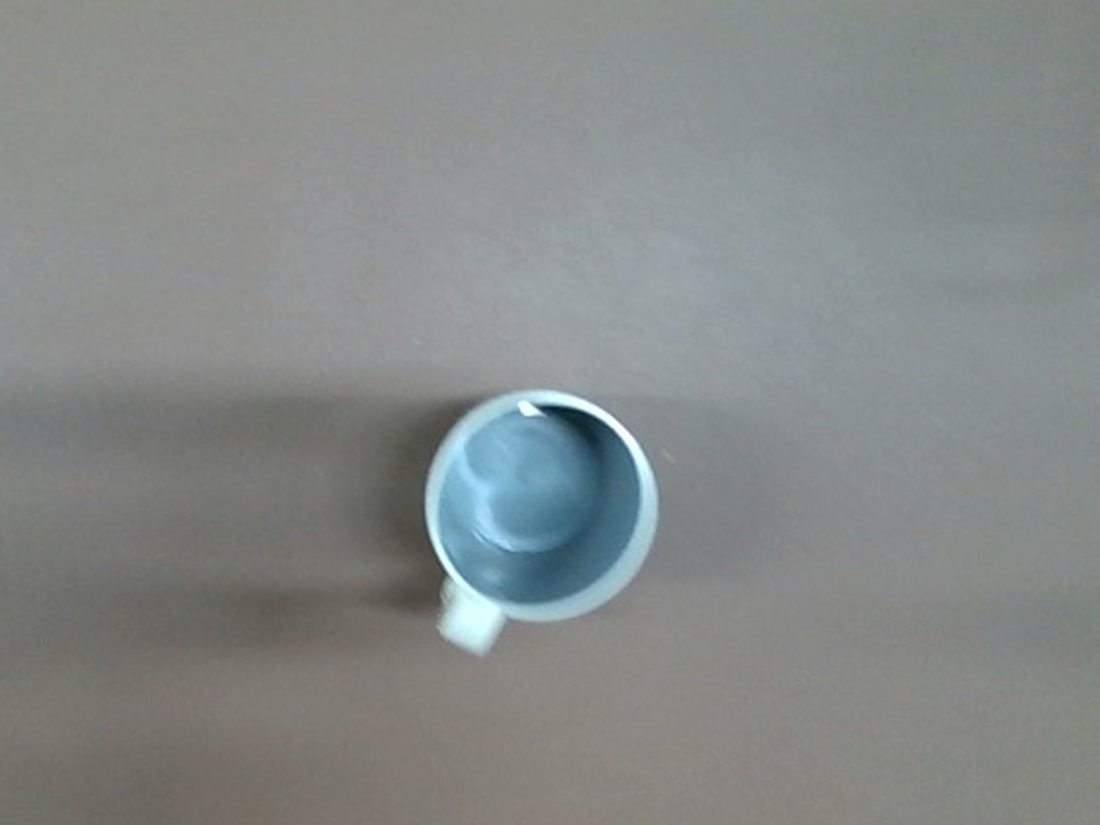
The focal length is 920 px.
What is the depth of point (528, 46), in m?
0.385
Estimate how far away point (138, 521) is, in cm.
44.0
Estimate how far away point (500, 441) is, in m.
0.410
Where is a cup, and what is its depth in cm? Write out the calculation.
Pixel: (540, 483)
Edges: (526, 393), (556, 619)
Apparent span = sqrt((556 - 526)**2 + (619 - 393)**2) = 228 px
Real span ~ 9.7 cm
Depth = focal length * real span / apparent span = 920 * 9.7 / 228 = 39.1 cm
